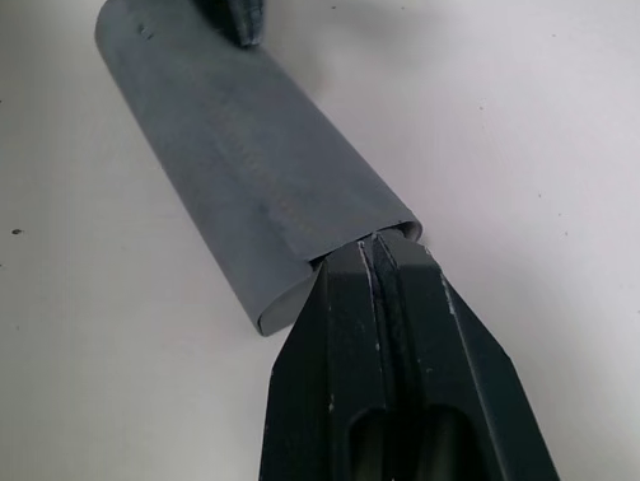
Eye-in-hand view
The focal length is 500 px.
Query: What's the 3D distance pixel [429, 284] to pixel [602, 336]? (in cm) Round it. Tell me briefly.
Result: Straight line: 15 cm.
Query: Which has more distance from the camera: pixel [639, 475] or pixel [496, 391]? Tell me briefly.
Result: Pixel [639, 475] is farther.
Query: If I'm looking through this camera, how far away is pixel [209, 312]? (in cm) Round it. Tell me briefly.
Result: I'd estimate 17 cm.
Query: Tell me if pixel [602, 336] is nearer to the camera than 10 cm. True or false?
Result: false
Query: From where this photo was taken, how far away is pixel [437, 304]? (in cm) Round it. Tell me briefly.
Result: Estimated at 7 cm.
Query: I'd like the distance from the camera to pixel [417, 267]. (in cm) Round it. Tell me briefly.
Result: Its depth is about 8 cm.
